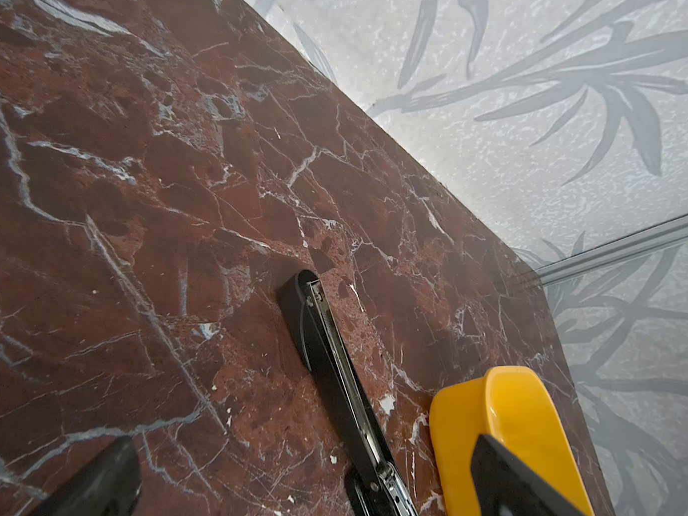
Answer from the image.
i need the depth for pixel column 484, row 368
Approximately 45.7 cm.
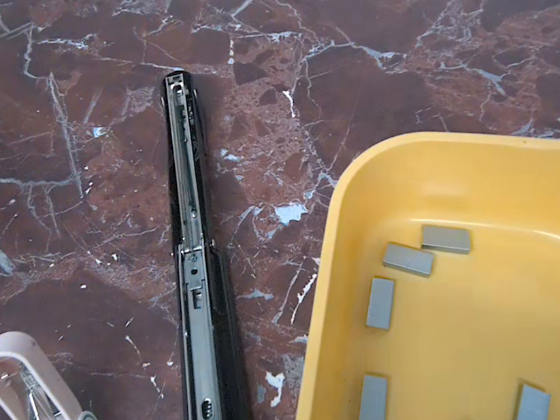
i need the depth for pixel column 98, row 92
Approximately 38.8 cm.
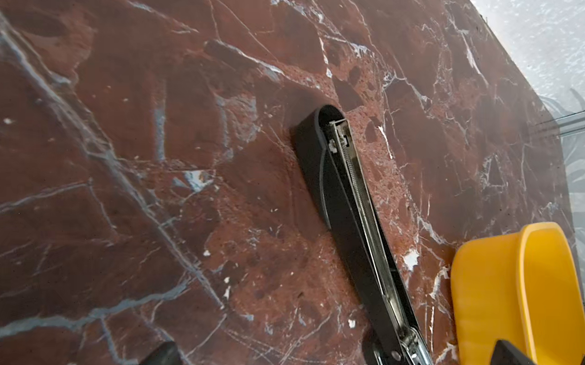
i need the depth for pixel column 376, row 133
Approximately 24.3 cm.
